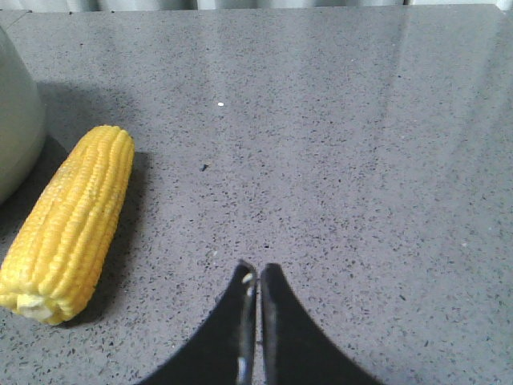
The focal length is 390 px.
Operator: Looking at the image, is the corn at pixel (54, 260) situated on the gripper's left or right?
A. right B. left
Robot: B.
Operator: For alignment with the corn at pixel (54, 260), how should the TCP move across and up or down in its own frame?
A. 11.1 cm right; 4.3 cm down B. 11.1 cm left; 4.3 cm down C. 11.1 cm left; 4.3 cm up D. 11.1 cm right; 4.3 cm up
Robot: B.
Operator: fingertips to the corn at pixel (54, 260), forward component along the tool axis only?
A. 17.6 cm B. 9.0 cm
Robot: B.
